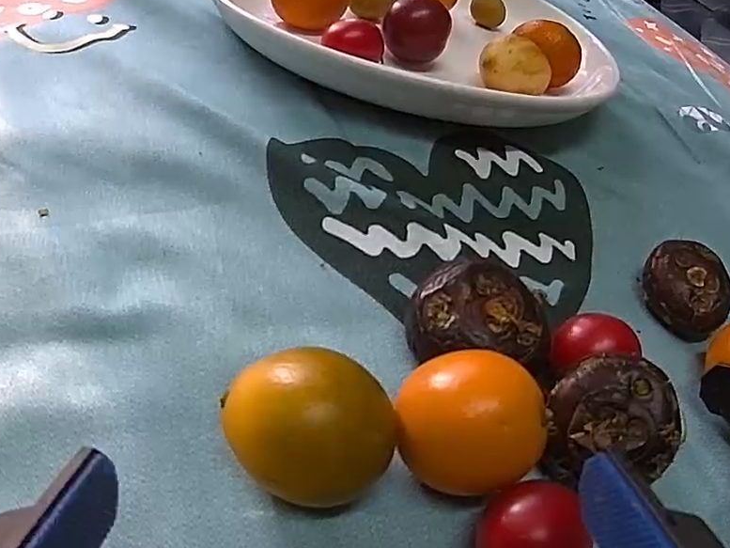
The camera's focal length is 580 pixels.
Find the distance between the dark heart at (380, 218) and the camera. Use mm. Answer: 212 mm
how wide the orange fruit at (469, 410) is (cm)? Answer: 4 cm
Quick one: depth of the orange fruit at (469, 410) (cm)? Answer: 13 cm
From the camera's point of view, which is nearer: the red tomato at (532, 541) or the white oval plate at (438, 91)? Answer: the red tomato
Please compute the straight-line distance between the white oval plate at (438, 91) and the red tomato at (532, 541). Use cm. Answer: 18 cm
